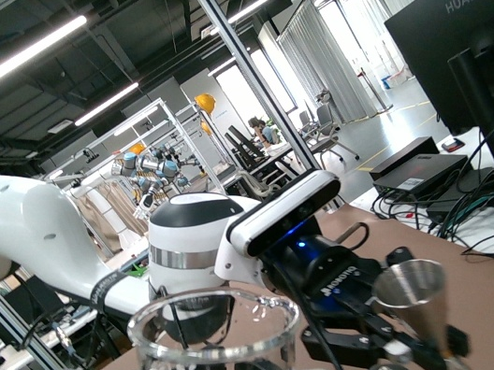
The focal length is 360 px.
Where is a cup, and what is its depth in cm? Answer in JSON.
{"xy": [218, 350], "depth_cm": 9.8}
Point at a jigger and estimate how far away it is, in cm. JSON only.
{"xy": [409, 289], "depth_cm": 24.4}
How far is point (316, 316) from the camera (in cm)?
27.6
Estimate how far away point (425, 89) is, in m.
0.90
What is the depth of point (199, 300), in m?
0.14
